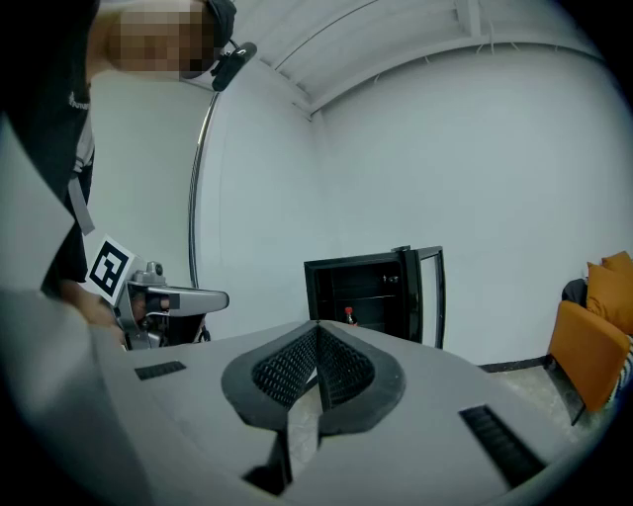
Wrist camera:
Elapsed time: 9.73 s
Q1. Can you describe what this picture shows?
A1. A fisheye view over a gripper shows a white-walled room with an open small black fridge, an orange seat on the right, and a person standing at the left holding a device.

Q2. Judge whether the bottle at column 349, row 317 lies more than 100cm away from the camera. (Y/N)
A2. N

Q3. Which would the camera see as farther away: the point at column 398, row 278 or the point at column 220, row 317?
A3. point at column 220, row 317

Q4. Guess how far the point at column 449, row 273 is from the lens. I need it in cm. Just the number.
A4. 84.1

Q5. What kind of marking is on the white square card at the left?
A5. It has a black-and-white blocky square marker pattern, like a fiducial tag.

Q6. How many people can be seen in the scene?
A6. There is one person in view.

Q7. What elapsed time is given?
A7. 9.73 s

